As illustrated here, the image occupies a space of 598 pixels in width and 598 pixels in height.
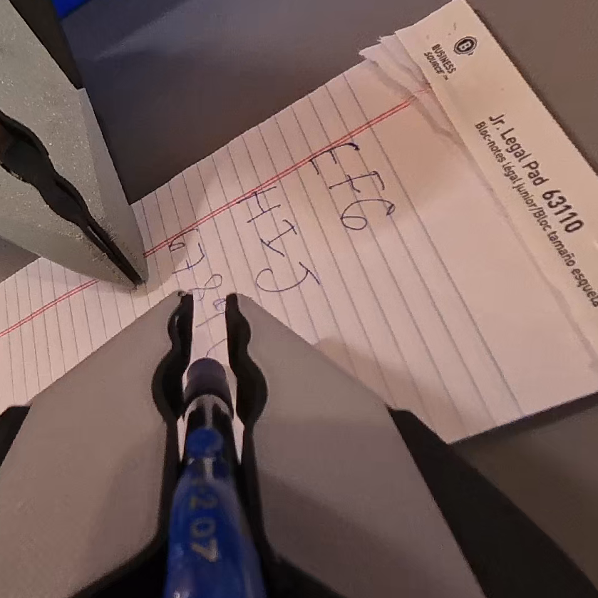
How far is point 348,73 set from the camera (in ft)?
0.681

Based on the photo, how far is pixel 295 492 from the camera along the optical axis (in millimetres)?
78

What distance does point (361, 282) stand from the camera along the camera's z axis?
0.172 metres

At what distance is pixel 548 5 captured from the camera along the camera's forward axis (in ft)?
0.627

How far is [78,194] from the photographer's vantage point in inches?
7.20

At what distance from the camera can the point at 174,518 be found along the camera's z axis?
65 millimetres

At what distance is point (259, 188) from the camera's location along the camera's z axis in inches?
7.86

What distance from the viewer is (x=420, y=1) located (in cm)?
21.0

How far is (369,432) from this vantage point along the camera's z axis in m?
0.091
